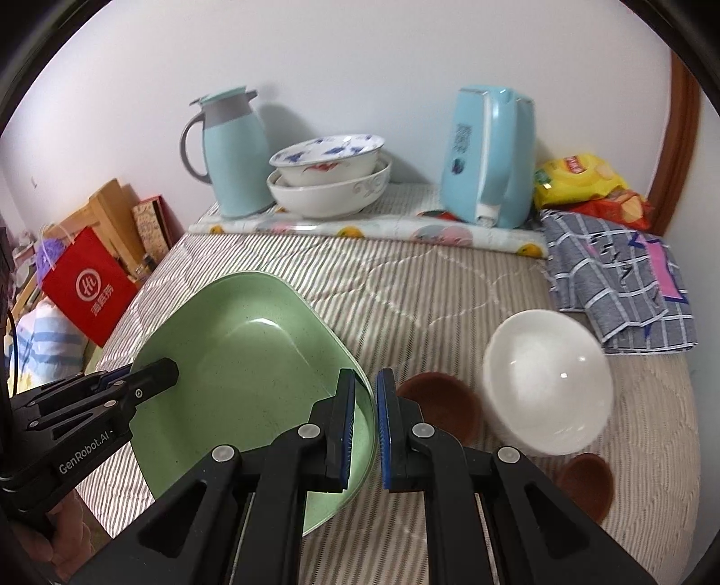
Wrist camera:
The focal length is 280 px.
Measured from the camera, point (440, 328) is 28 centimetres away.
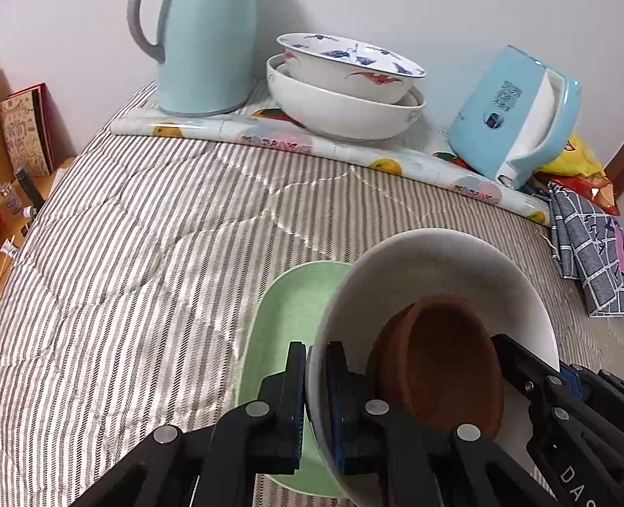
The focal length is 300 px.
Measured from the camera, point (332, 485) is 12 centimetres away.
